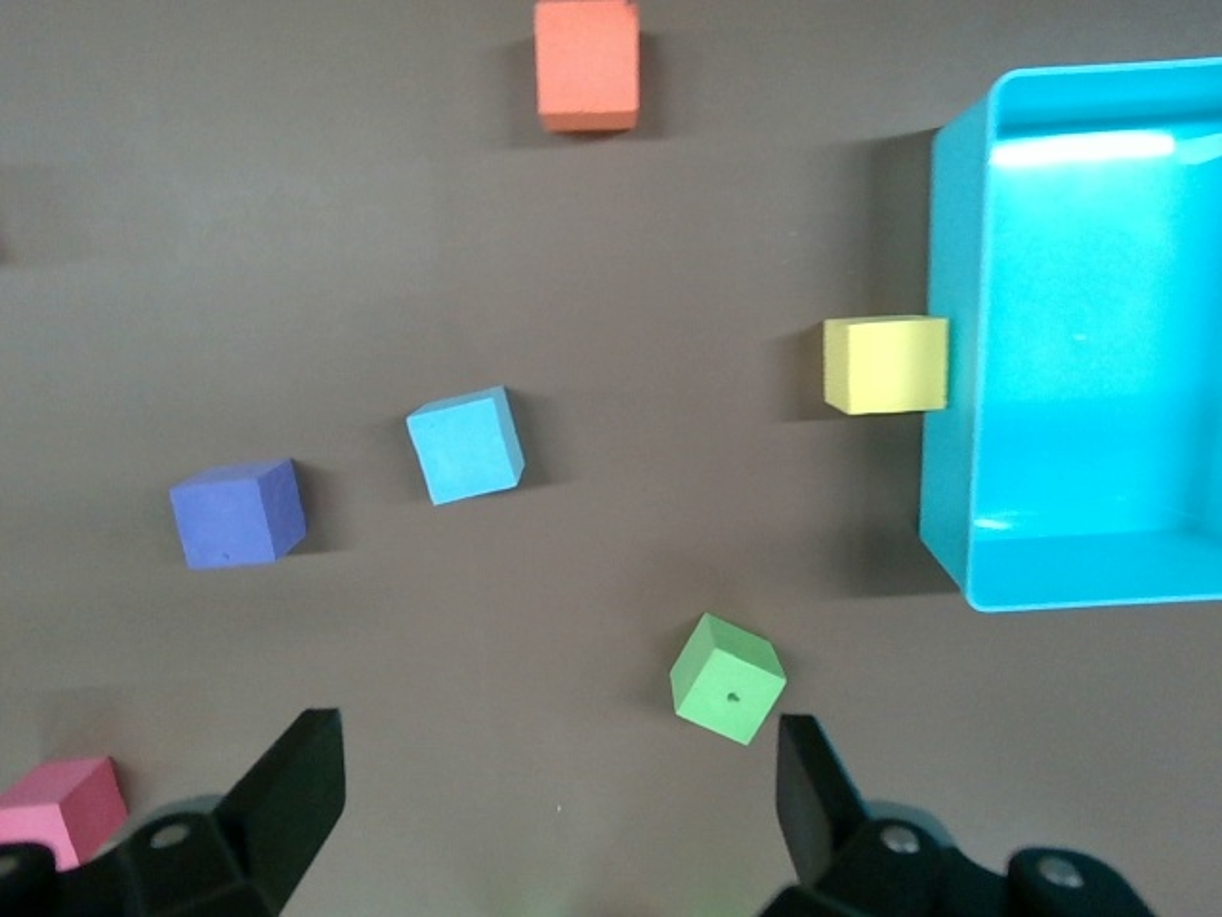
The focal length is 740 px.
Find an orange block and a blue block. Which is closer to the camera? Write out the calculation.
Orange block: pixel (587, 39), depth ≈ 42.9 cm
Blue block: pixel (464, 438), depth ≈ 48.8 cm
Depths: 42.9 < 48.8
Answer: orange block
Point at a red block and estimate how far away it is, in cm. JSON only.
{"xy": [65, 807], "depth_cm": 55.1}
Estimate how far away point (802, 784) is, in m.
0.13
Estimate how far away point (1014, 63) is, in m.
0.49
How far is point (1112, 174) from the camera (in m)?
0.51
